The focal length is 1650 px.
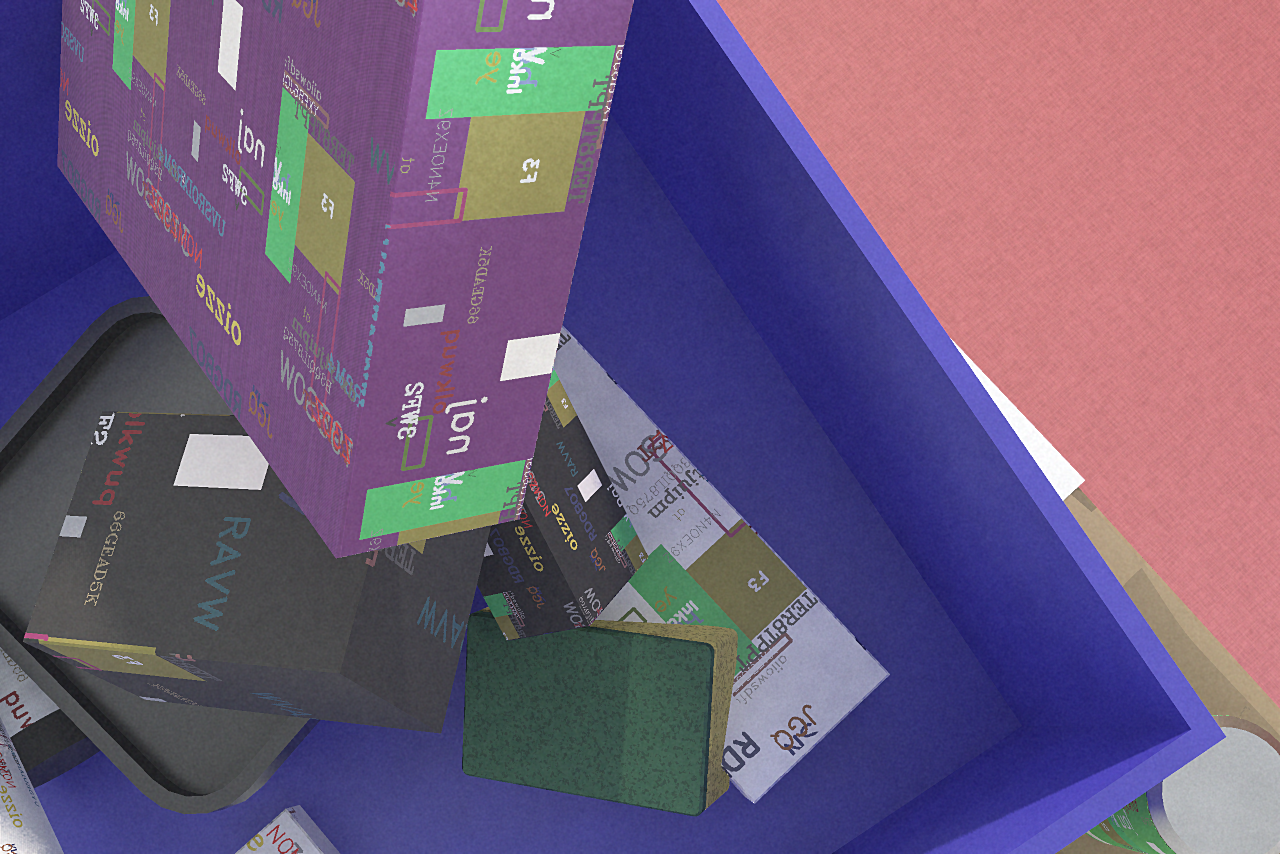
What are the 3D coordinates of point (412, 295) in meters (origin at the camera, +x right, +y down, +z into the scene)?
(-0.053, -0.031, 0.385)

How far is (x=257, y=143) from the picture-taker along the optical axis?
1.382 ft

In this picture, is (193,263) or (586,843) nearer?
(193,263)

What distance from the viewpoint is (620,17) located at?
373 mm

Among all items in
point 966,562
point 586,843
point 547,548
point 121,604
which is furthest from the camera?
point 586,843

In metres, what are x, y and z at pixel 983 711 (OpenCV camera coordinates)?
(0.144, 0.120, 0.695)

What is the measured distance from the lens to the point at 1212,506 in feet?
4.971

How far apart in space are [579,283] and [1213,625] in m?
0.973

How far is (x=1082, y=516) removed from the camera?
71.3 centimetres

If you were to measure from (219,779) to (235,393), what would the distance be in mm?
219

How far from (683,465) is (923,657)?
14.2 centimetres

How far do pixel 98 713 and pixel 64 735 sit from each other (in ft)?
0.086

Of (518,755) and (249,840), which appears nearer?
(518,755)

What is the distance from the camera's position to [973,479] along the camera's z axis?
540 millimetres

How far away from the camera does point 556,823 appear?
2.256ft

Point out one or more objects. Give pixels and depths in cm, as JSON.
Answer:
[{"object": "box", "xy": [244, 587], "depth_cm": 51.2}]

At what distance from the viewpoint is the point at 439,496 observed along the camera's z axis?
42.8 centimetres

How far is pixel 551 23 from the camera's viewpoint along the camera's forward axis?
36.3cm
